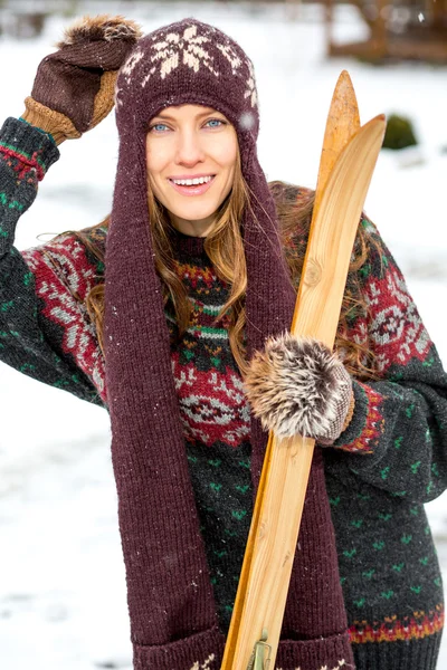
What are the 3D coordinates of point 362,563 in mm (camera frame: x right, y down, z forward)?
(320, 525, 2271)

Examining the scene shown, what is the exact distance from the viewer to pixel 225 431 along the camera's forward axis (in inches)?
85.7

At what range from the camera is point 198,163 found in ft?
6.55

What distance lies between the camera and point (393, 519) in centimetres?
228

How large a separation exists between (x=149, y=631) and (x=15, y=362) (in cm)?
69

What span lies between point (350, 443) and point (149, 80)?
0.83 metres

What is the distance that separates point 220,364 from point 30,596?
184 cm

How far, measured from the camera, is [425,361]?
2164 millimetres

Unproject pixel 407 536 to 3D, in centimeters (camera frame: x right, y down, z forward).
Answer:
(43, 47, 230)

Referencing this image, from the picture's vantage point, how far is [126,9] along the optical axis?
1877 cm

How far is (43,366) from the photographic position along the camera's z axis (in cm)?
232

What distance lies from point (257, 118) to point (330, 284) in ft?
1.46

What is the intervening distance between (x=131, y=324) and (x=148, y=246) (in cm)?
17

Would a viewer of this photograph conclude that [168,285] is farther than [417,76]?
No

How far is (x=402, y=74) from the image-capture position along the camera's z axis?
49.6 feet

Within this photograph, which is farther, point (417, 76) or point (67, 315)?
point (417, 76)

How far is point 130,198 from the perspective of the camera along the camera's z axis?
2057mm

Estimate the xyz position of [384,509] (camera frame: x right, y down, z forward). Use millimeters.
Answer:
(370, 401, 2264)

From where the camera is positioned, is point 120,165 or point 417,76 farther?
point 417,76

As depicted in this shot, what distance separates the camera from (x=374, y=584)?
7.47 feet

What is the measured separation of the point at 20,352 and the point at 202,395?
447mm
